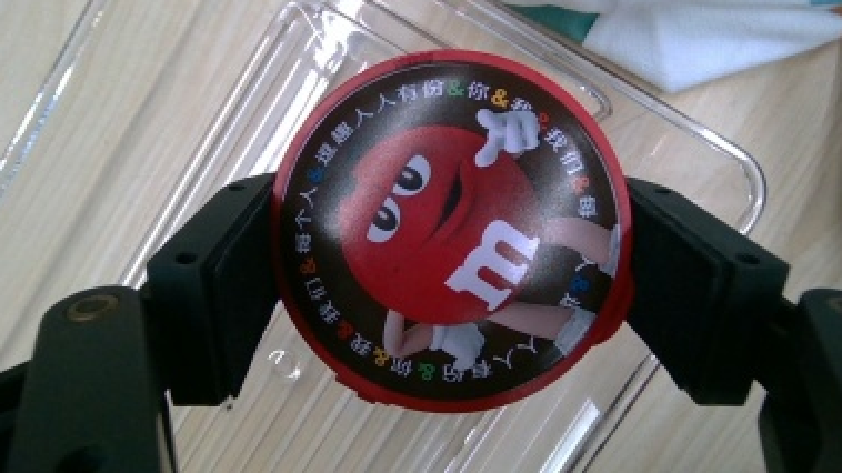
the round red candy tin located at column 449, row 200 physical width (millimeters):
58
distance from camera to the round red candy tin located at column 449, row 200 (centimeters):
8
